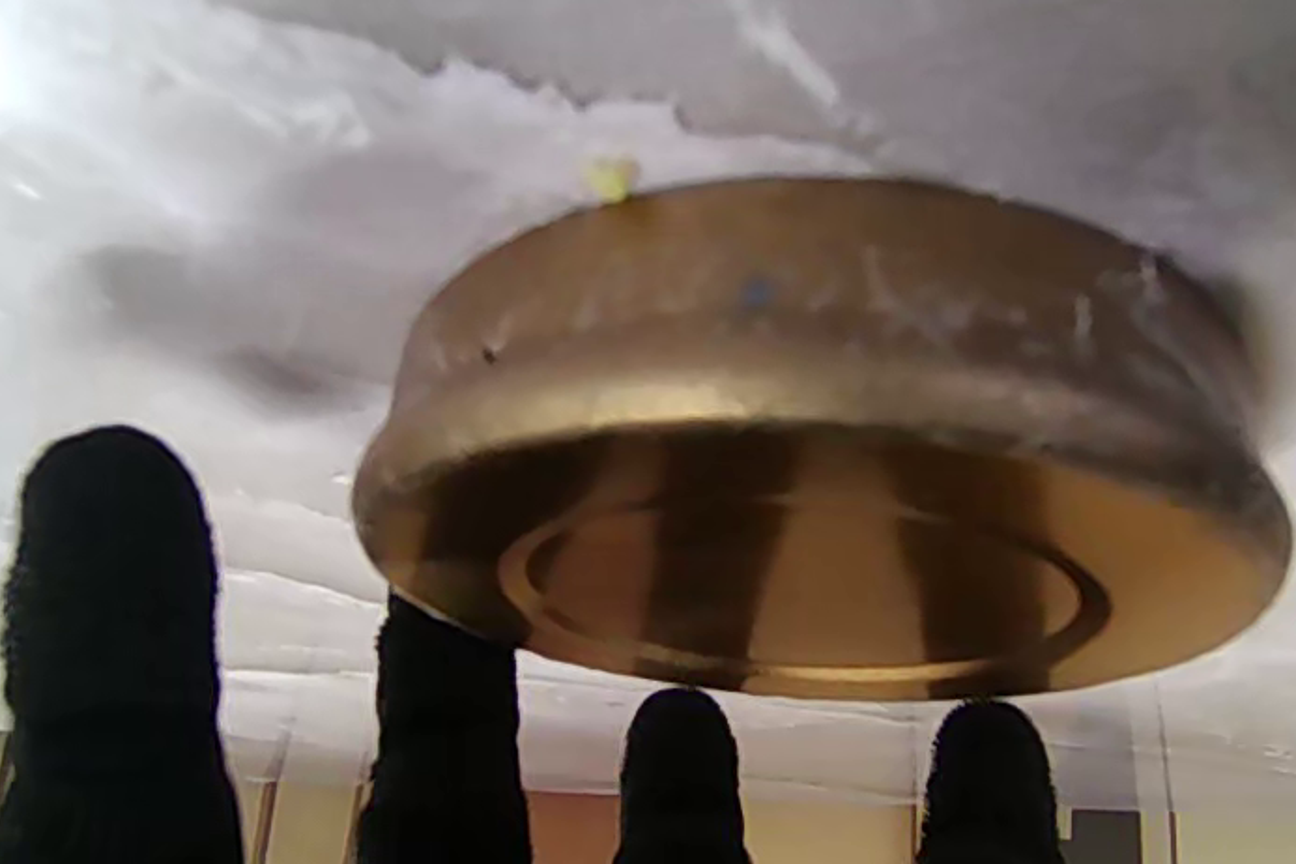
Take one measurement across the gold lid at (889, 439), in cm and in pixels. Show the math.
True size ≈ 6.9 cm
Endpoints: (377, 430), (1256, 447)
Apparent size = √((1256 − 377)² + (447 − 430)²) = 879 px
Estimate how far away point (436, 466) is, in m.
0.08
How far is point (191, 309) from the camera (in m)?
0.10
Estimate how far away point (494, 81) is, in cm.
6.8
